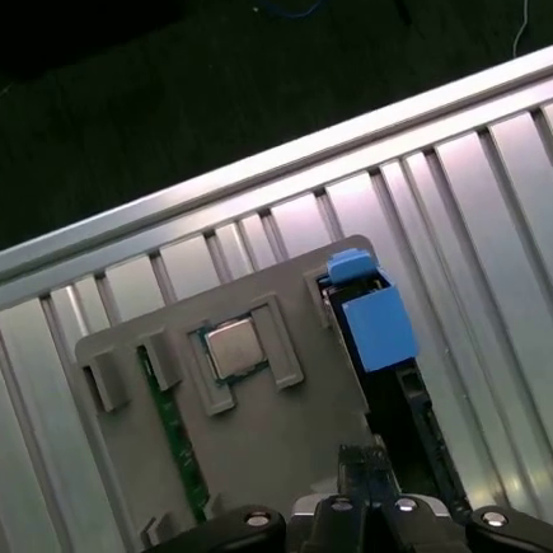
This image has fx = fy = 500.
The square silver processor chip is roughly 31 mm across.
Between the square silver processor chip @ (237,350) and the tray @ (293,451), the distance is 75 mm.
Looking through the camera, the tray is about 320 mm away.
The square silver processor chip has a depth from the camera of 315 mm.
